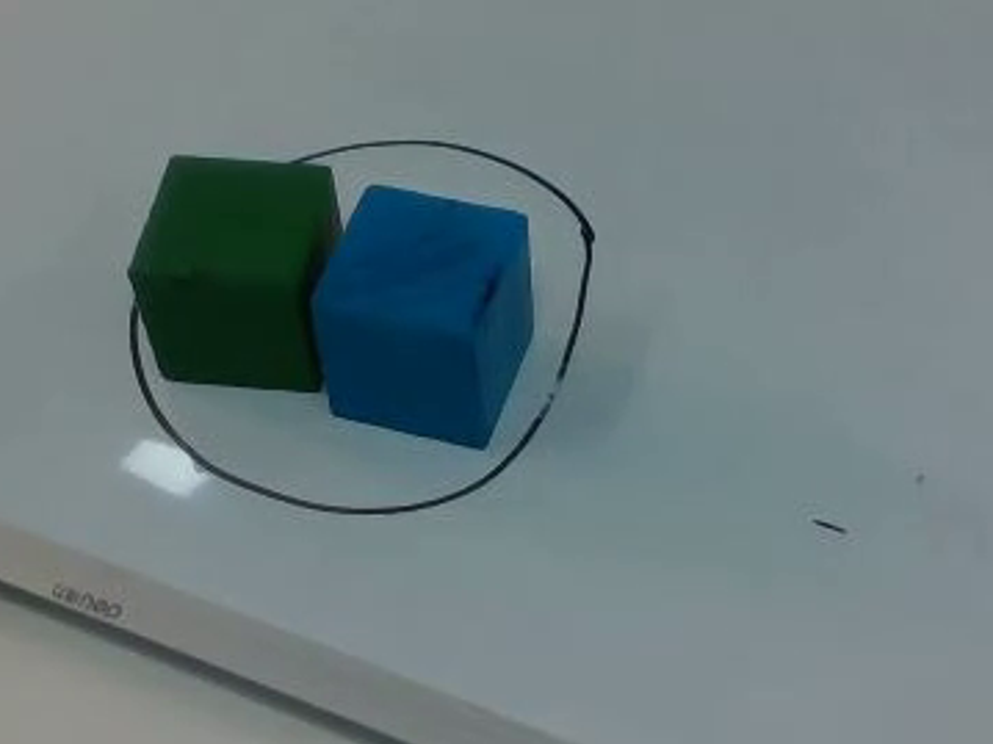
- the green cube located at (242, 230) grasp width (inches): 2.1
- the blue cube located at (427, 291) → the green cube located at (242, 230) length (inches): 2.4
- the blue cube located at (427, 291) depth (from camera) (inches): 18.1
- the green cube located at (242, 230) distance from viewpoint (inches): 19.0
